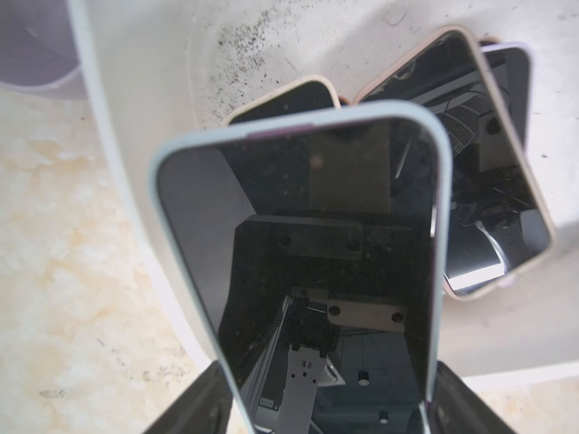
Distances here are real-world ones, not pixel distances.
The point at (123, 309) lies at a distance from the point at (546, 77) of about 39.9 centimetres.
The depth of the point at (539, 43) is 15.3 centimetres.
The image puts the point at (218, 352) at a depth of 8.5 centimetres.
The point at (546, 77) has a depth from the camera of 15.5 centimetres.
Relative to the camera, the point at (388, 30) sits at a depth of 16.7 centimetres.
The straight-line distance between the point at (218, 352) and the point at (148, 401) is 27.2 centimetres.
